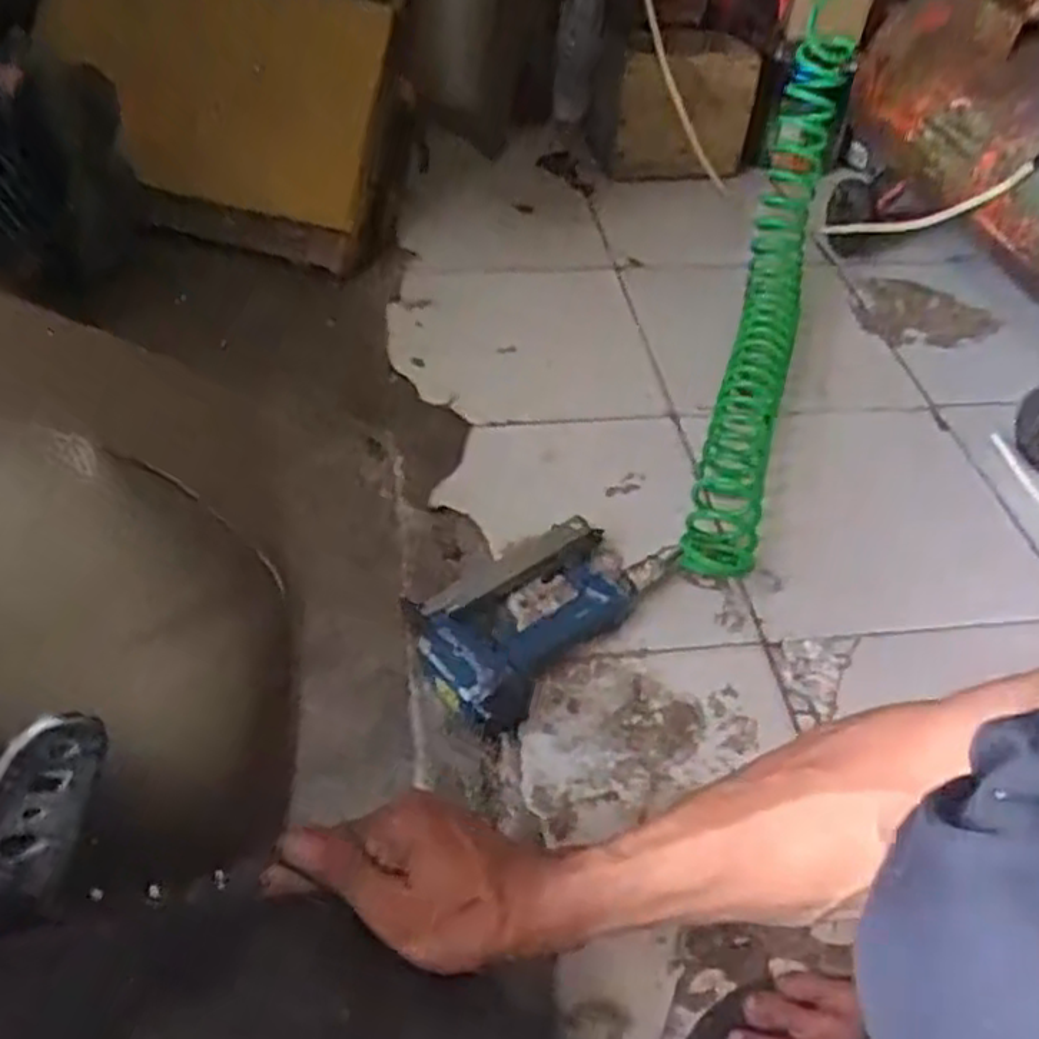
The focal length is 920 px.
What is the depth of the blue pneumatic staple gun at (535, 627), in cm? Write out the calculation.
Endpoints: (485, 733), (675, 545)
Real span ≈ 22.1 cm
Span in the image = sqrt((675 - 485)^2 + (733 - 545)^2) = 267 px
Depth = focal length * real span / span in the image = 920 * 22.1 / 267 = 76.1 cm
